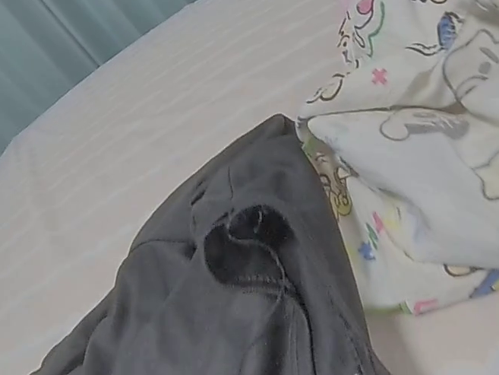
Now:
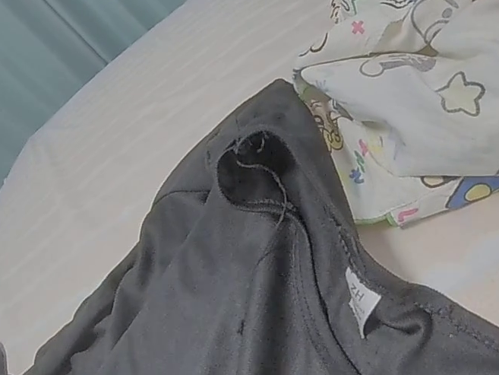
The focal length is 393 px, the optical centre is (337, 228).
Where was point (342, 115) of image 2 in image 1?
[351, 174]
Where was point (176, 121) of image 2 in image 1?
[163, 144]
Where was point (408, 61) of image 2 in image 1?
[439, 126]
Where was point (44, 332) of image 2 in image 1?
[11, 373]
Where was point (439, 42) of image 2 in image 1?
[474, 102]
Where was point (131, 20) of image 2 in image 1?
[126, 23]
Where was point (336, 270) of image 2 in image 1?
[340, 365]
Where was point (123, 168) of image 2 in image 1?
[104, 191]
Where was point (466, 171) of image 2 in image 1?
out of view
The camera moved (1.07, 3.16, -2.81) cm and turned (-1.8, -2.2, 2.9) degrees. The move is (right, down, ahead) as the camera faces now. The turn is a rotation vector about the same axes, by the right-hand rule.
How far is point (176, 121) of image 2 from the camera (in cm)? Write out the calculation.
Match in image 1: (163, 144)
Lens distortion: too large to triangulate
Depth by eye ≈ 44.1 cm
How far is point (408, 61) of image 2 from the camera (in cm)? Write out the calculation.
Match in image 1: (439, 126)
Lens distortion: too large to triangulate
Depth by eye ≈ 17.7 cm
